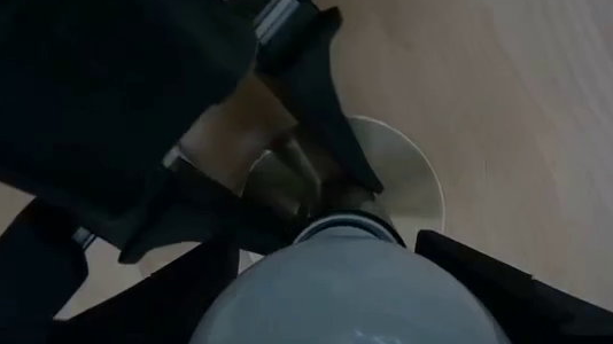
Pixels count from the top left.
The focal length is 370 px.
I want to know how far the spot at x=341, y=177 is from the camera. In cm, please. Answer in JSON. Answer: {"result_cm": 18.4}
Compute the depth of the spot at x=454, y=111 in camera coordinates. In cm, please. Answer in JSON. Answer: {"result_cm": 18.4}
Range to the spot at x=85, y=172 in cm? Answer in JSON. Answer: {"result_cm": 6.0}
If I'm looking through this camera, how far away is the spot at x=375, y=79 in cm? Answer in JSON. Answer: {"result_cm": 18.4}
